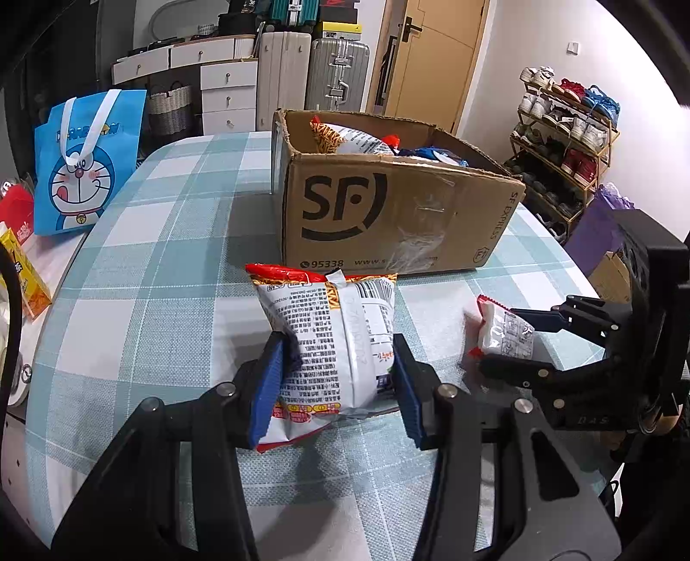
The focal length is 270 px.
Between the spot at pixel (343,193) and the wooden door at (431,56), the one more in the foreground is the spot at pixel (343,193).
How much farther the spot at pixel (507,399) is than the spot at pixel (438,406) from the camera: 0.088 meters.
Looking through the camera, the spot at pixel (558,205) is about 1.154 meters away.
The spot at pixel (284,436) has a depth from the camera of 0.099 meters.
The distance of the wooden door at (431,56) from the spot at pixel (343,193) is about 2.494 meters.
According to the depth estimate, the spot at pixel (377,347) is 0.107 meters from the camera.
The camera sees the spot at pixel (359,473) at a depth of 0.121 meters.
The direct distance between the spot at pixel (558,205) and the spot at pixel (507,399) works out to 1.637 meters.
